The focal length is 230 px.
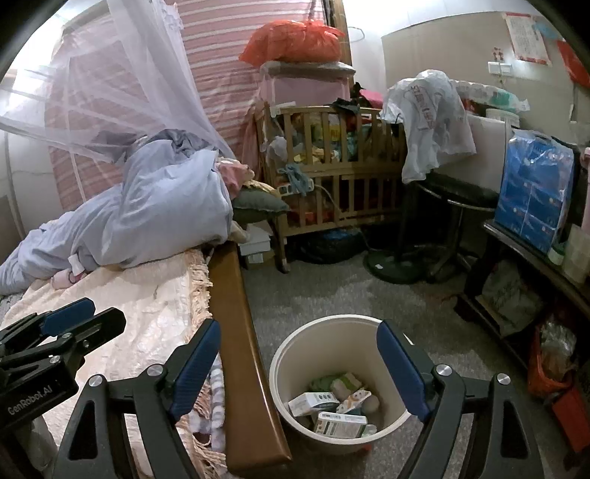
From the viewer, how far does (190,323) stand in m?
0.332

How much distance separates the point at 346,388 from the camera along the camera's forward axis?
0.458m

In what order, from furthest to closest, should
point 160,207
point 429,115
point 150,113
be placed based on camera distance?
point 429,115
point 150,113
point 160,207

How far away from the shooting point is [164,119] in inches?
22.04

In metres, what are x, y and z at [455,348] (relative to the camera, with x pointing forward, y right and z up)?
(0.663, 0.625, -0.404)

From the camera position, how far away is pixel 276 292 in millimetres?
1080

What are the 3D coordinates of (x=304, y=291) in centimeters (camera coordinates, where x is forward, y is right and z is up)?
(108.0, 4.6, -24.6)

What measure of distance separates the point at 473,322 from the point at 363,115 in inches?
42.98

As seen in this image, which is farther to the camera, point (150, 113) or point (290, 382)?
point (150, 113)

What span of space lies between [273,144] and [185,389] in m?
0.973

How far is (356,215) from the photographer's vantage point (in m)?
1.206

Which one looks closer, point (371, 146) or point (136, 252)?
point (136, 252)

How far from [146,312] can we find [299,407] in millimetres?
354

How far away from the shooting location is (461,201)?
77.2 centimetres

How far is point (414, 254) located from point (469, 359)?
68.9 cm

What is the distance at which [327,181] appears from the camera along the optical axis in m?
1.101

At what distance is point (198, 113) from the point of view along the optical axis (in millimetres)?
583

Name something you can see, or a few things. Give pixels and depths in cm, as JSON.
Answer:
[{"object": "trash bin", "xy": [293, 344], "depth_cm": 40.3}, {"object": "bed", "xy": [142, 295], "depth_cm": 42.5}]
